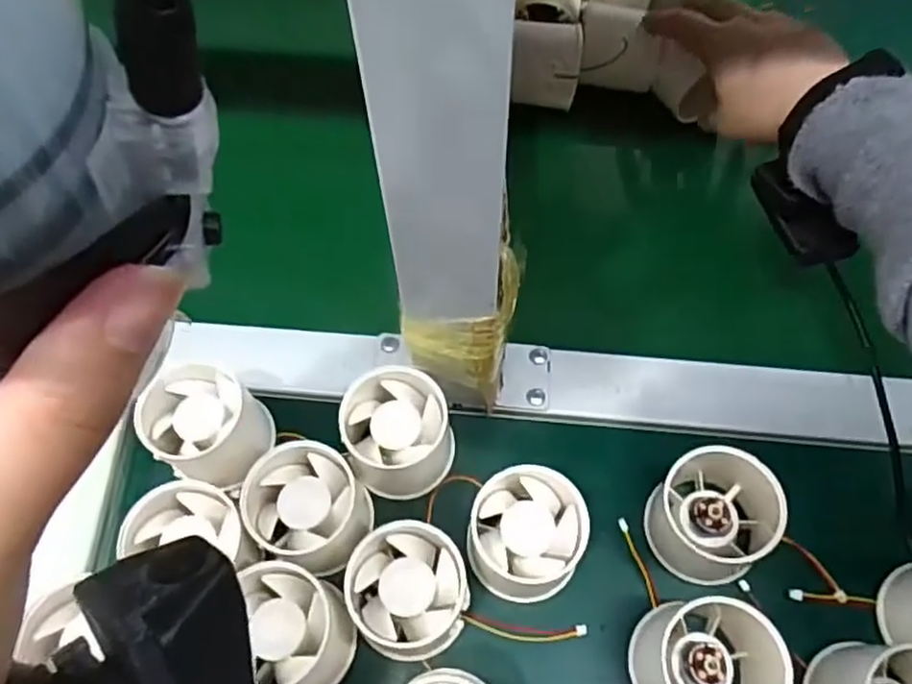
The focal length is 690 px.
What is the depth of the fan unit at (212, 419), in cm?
35.0
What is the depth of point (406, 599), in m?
0.290
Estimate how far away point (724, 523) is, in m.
0.298
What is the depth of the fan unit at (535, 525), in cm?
32.8
